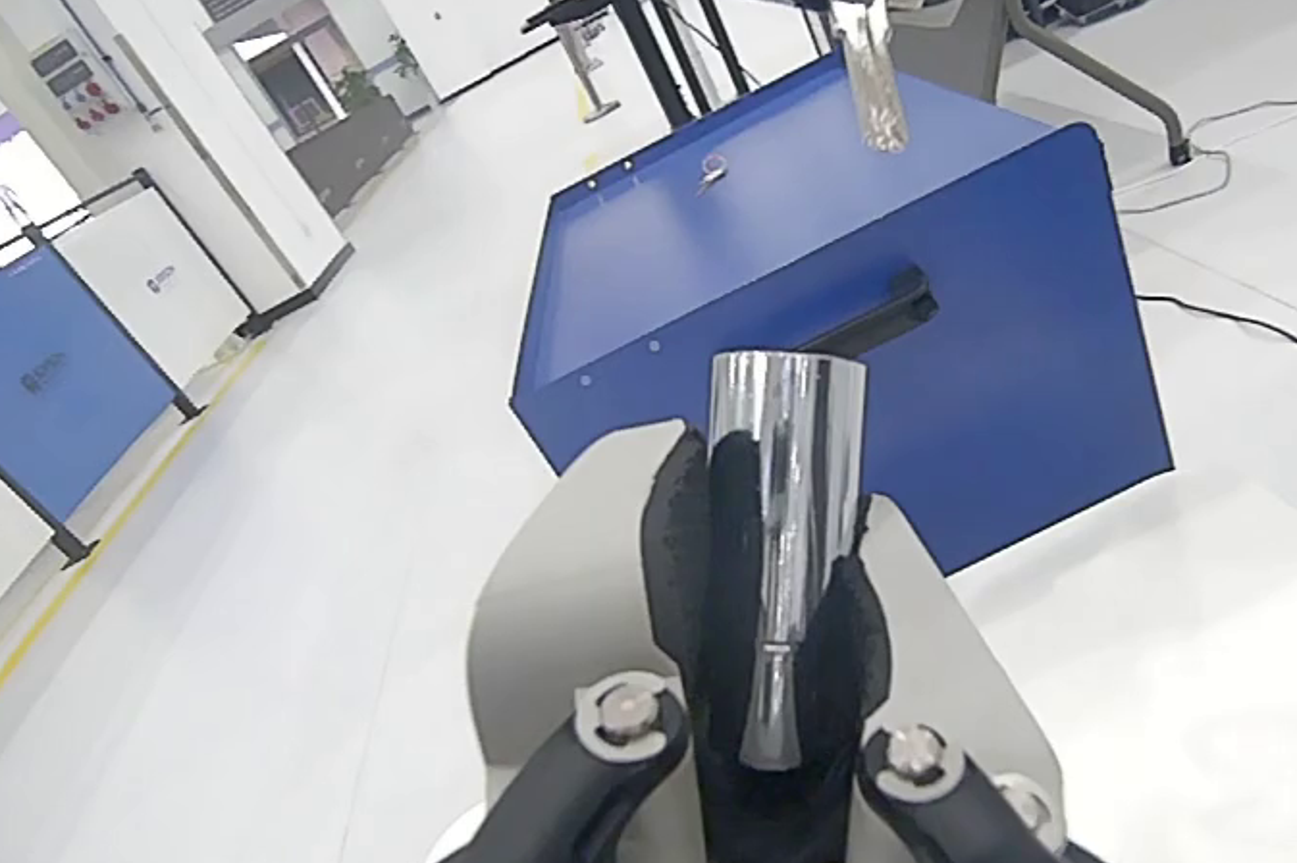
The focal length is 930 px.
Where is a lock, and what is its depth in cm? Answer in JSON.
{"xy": [783, 494], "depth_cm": 10.8}
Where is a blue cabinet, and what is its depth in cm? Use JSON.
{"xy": [837, 301], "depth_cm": 59.2}
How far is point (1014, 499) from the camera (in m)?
0.677
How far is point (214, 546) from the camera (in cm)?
323.5
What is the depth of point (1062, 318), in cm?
62.0
